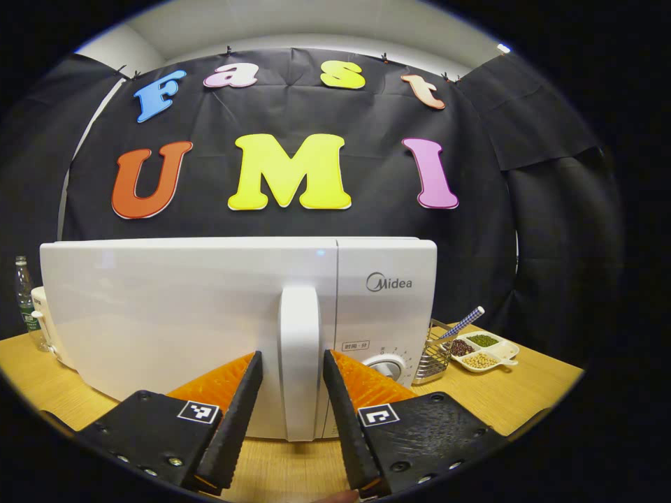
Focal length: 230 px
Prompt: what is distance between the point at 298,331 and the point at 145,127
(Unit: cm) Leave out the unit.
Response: 91.1

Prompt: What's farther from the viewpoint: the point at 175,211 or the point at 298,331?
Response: point at 175,211

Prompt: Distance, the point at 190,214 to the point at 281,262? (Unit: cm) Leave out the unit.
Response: 53.3

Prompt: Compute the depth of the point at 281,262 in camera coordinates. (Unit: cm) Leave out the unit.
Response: 12.7

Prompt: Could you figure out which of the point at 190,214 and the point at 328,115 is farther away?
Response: point at 328,115

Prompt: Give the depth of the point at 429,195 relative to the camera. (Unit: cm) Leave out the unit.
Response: 62.1

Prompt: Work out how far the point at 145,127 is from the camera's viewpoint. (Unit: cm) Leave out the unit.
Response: 45.1

